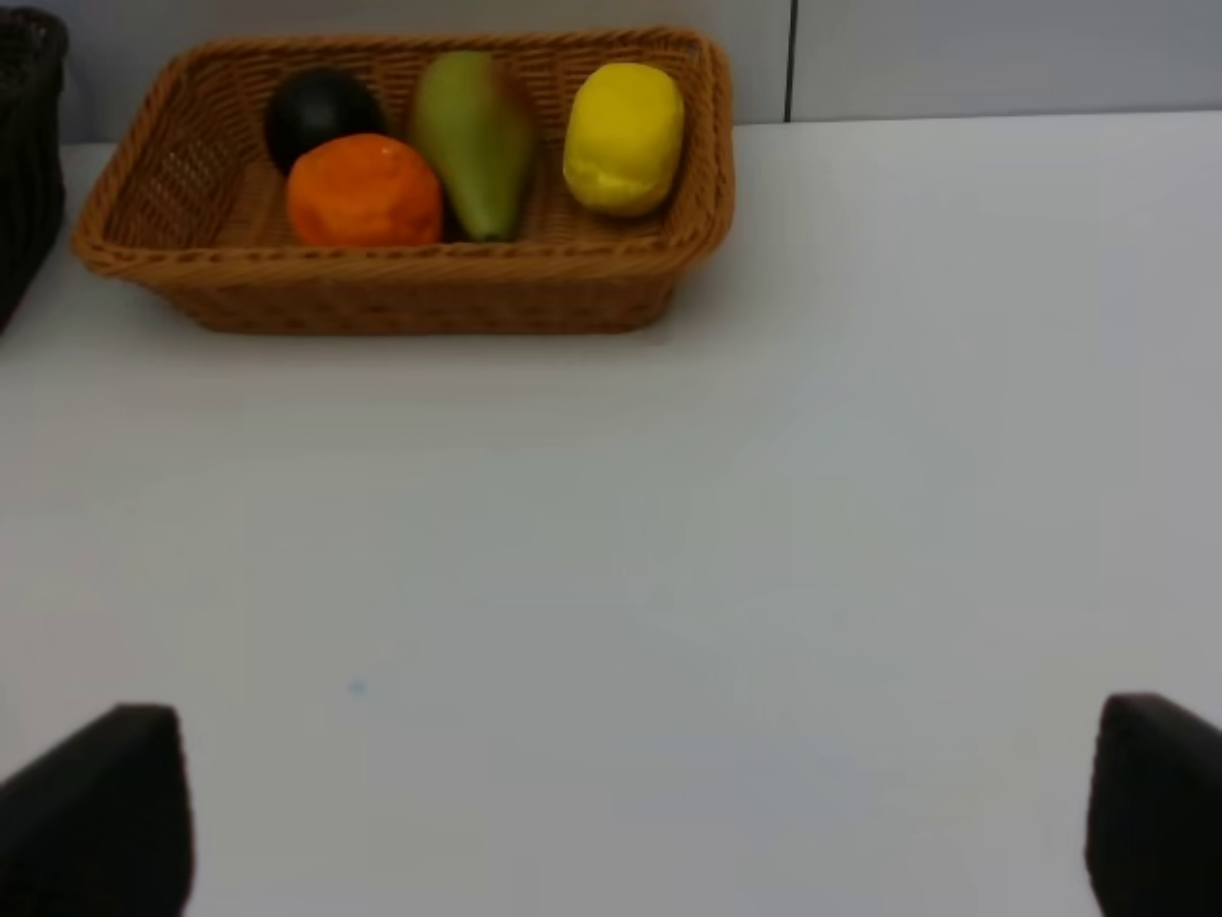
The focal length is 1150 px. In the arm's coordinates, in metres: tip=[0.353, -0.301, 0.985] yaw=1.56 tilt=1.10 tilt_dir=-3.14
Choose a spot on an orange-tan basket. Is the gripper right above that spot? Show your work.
Orange-tan basket: pixel (382, 287)
Spot straight below the gripper: below the picture
Error right in the picture ≈ -0.111 m
Error up in the picture ≈ 0.340 m
Picture right, in the arm's axes = (cos(yaw), sin(yaw)) = (cos(1.56), sin(1.56)) = (0.011, 1.000)
Picture up, in the arm's axes = (-sin(yaw), cos(yaw)) = (-1.000, 0.011)
Move = error right * picture right + error up * picture up = -0.111 * (0.011, 1.000) + 0.340 * (-1.000, 0.011) = (-0.341, -0.107) m
New position = tip + move = (0.353, -0.301) + (-0.341, -0.107) = (0.012, -0.408) m
Distance to move = sqrt((-0.341)^2 + (-0.107)^2) = 0.357 m
Lined up (within 0.02 m)? 0.357 >= 0.02, so no
